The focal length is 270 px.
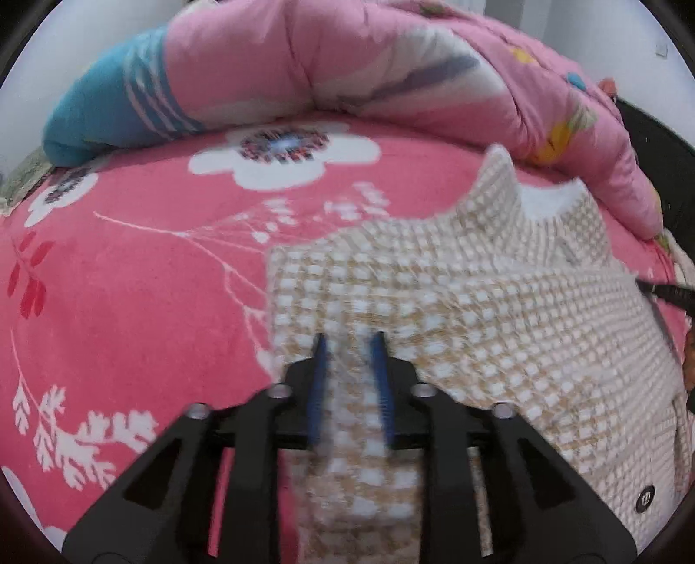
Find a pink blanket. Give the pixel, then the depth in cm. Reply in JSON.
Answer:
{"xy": [130, 282], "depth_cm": 16.9}

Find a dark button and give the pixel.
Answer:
(646,493)

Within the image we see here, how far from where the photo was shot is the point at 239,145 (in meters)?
0.350

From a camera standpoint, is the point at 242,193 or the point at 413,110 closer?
the point at 242,193

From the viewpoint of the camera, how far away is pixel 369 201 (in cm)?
26.8

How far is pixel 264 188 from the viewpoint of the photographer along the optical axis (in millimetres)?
274

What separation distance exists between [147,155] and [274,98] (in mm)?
237

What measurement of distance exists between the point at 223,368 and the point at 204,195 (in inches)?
8.36

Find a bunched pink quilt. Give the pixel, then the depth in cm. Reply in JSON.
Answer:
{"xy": [347, 57], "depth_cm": 27.4}

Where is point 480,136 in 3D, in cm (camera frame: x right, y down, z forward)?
(21.1, -22.7, 35.1)

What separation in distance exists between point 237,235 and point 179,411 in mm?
155

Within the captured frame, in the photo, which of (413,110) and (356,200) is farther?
(413,110)

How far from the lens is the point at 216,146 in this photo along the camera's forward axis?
1.137ft

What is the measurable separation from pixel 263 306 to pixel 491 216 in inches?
7.91

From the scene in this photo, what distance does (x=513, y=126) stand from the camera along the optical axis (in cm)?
31.9

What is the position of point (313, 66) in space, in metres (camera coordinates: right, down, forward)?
(-0.049, -0.294, 0.286)

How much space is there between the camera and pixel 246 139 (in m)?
0.365

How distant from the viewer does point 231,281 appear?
18.2 cm

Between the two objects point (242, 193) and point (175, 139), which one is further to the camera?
point (175, 139)

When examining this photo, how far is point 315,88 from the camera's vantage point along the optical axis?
0.330 m

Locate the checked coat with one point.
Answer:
[499,313]
